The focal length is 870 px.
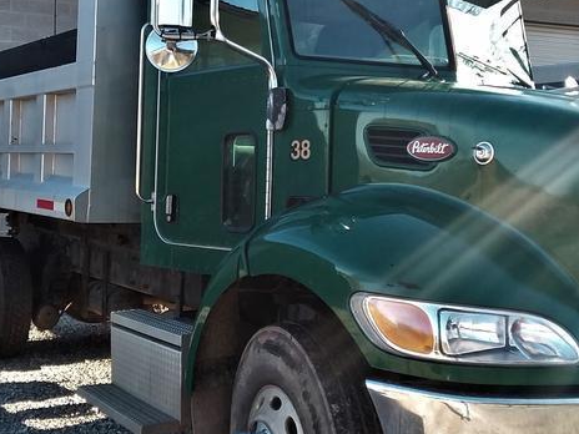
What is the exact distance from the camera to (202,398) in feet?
12.1

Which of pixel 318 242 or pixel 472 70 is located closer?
pixel 318 242

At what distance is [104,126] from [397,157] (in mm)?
2057

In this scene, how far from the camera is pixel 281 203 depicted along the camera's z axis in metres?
3.73

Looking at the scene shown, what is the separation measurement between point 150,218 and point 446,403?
8.10ft

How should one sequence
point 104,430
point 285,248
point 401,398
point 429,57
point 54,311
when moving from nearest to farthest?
1. point 401,398
2. point 285,248
3. point 429,57
4. point 104,430
5. point 54,311

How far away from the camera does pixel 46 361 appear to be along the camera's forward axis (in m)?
7.01

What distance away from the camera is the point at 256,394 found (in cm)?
328

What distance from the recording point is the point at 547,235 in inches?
113

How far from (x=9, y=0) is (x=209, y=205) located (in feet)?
27.3

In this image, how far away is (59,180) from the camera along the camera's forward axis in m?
5.24

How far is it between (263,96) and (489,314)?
5.29ft

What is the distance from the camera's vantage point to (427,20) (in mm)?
3940

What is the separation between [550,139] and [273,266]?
3.40ft

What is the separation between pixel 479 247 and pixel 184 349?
1.57 metres

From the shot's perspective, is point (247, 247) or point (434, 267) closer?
point (434, 267)

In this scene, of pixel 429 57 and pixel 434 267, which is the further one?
pixel 429 57

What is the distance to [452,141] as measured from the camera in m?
3.13

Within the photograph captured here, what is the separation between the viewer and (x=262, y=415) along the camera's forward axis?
322cm

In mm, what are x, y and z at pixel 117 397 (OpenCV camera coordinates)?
(-851, 895, 4300)

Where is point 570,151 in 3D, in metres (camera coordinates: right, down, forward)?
(0.91, -0.21, 2.90)

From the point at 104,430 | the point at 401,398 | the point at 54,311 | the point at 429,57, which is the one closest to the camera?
the point at 401,398

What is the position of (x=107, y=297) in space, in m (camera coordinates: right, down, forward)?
(-1.23, 0.54, 5.86)
